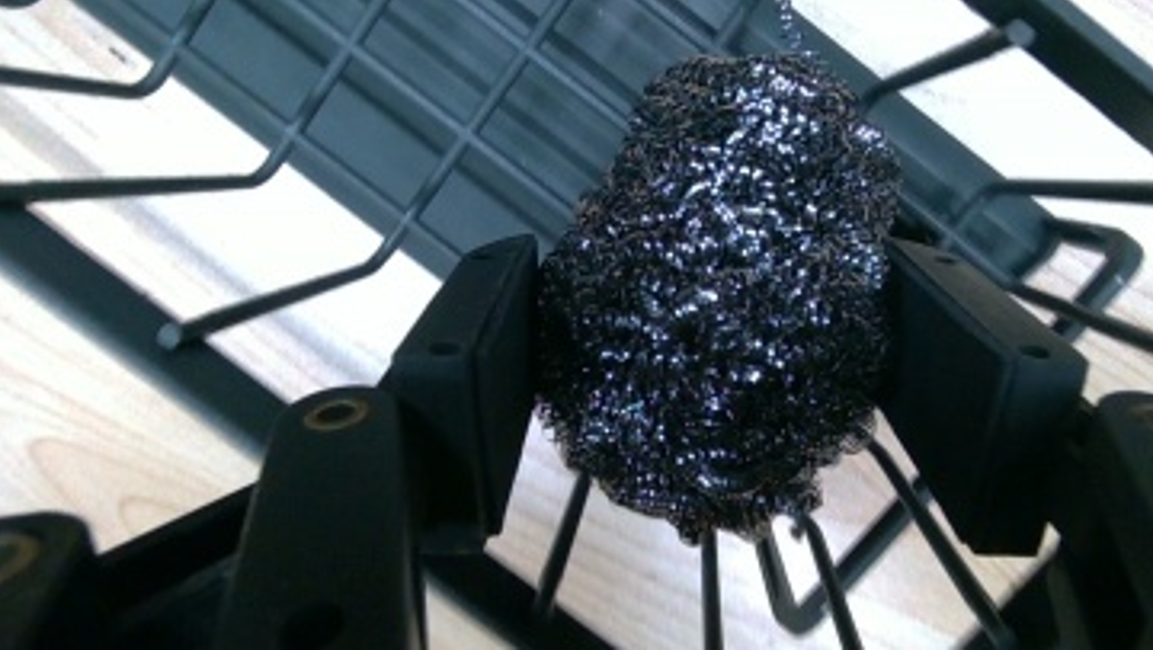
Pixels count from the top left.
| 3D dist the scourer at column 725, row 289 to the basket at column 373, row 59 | 11.0 cm |
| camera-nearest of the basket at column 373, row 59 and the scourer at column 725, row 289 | the scourer |
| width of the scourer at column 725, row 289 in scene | 4.2 cm |
